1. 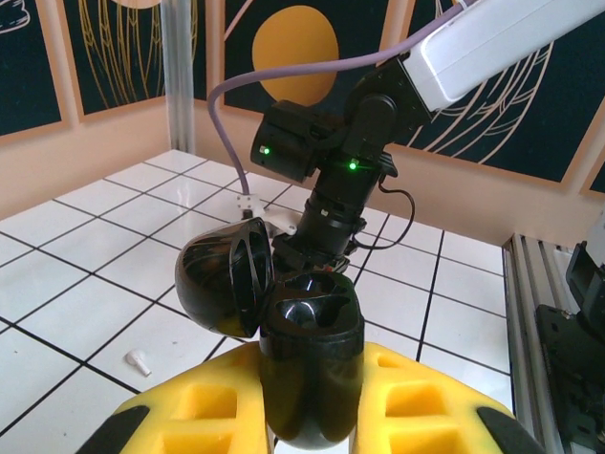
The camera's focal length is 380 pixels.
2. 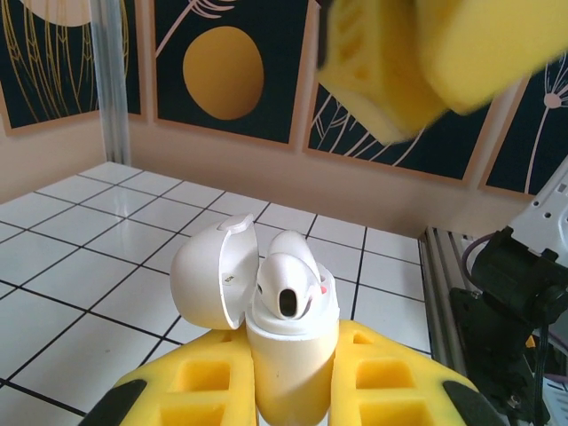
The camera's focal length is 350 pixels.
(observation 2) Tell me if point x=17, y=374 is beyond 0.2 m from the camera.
Yes
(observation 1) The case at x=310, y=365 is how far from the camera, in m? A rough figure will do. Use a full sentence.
Along the camera's viewing axis, the case at x=310, y=365 is 0.07 m out.
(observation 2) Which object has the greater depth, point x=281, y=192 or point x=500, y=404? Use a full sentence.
For point x=281, y=192 versus point x=500, y=404, the deeper object is point x=281, y=192.
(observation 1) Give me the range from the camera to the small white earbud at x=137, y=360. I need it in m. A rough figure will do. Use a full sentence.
From the look of it, the small white earbud at x=137, y=360 is 0.36 m from the camera.
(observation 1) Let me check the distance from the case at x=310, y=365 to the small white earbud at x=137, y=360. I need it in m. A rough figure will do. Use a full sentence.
The straight-line distance between the case at x=310, y=365 and the small white earbud at x=137, y=360 is 0.35 m.
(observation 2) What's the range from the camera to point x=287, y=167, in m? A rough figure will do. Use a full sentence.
Measured from the camera, point x=287, y=167 is 0.76 m away.
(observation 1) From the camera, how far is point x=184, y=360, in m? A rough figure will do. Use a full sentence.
From the look of it, point x=184, y=360 is 0.38 m from the camera.
